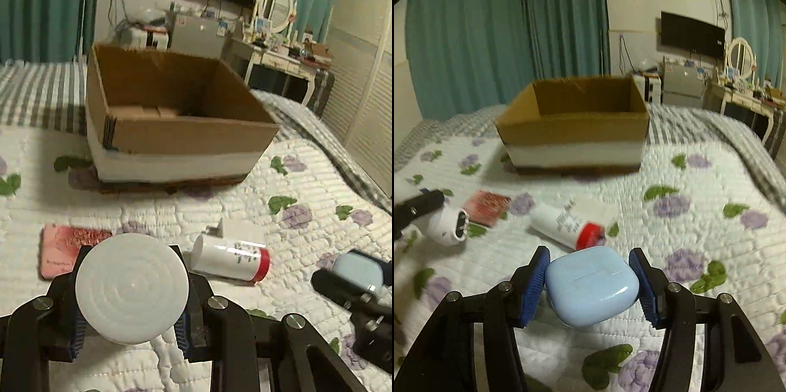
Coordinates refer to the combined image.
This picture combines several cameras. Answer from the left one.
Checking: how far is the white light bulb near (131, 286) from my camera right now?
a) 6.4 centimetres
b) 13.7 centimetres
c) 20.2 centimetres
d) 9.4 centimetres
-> a)
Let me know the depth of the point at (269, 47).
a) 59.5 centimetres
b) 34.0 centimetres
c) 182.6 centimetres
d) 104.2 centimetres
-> c)
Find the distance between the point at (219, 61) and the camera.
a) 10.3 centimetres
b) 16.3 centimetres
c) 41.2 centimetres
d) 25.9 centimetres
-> c)
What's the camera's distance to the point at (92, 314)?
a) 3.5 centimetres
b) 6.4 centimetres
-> b)
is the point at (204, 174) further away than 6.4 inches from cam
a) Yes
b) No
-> a)
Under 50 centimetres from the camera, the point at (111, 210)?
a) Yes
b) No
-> a)
